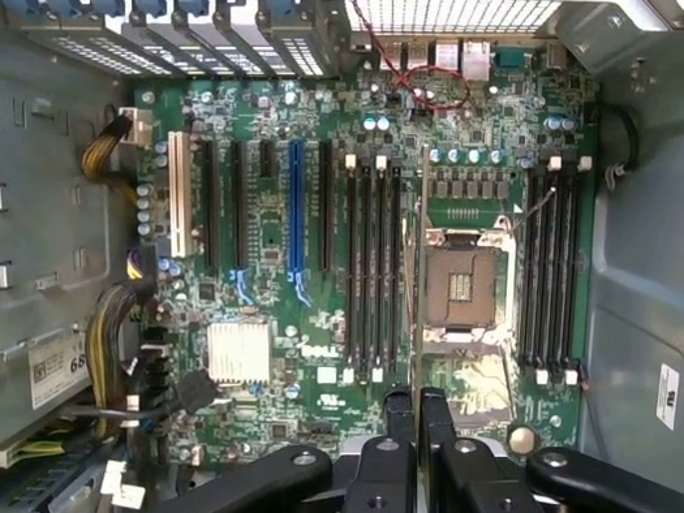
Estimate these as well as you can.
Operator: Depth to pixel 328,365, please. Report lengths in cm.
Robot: approximately 37.7cm
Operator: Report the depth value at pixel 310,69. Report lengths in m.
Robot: approximately 0.328m
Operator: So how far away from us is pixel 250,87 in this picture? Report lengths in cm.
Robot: approximately 35.8cm
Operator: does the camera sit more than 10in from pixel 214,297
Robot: yes
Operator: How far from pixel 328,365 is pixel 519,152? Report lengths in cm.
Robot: approximately 20.3cm
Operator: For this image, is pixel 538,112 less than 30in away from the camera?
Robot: yes
